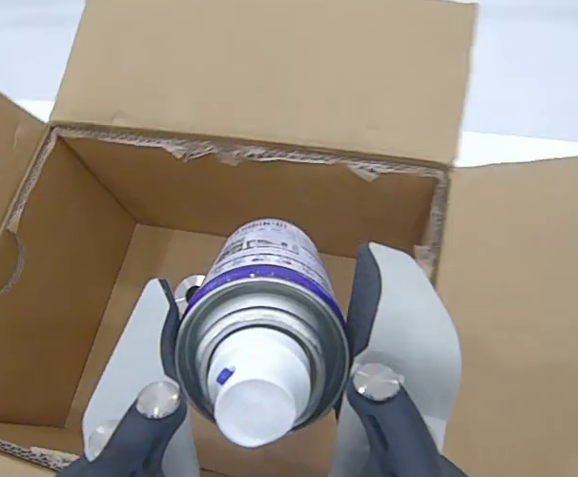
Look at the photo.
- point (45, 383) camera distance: 37.9 centimetres
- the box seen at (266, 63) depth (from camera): 33.1 centimetres
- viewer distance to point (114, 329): 44.1 centimetres
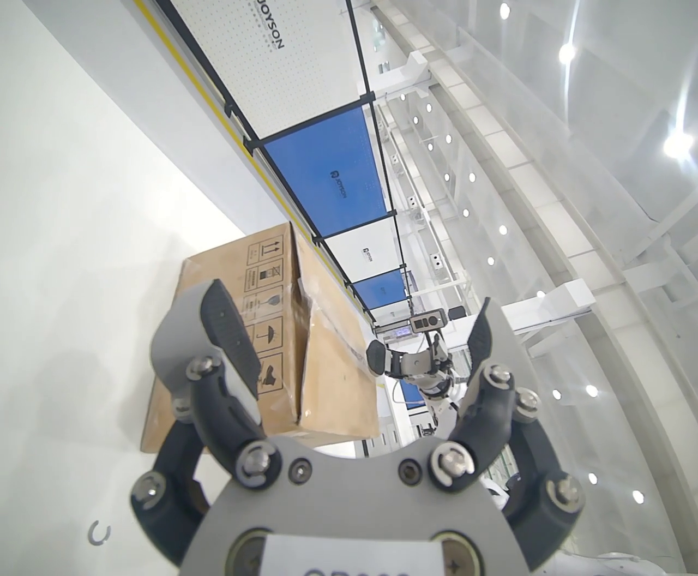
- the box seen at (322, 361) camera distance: 27.4 centimetres
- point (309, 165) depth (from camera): 255.4 centimetres
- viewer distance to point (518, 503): 6.4 centimetres
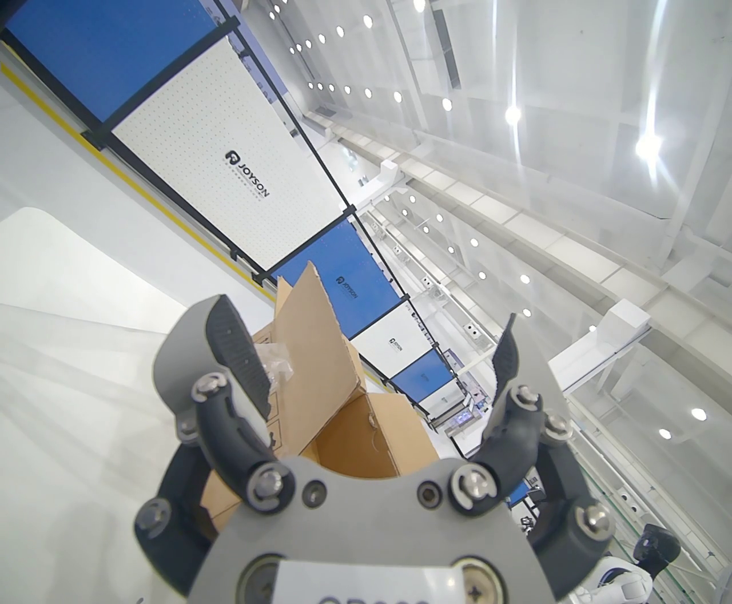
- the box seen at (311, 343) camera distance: 34.4 centimetres
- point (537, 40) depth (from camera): 410.8 centimetres
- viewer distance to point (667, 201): 412.7 centimetres
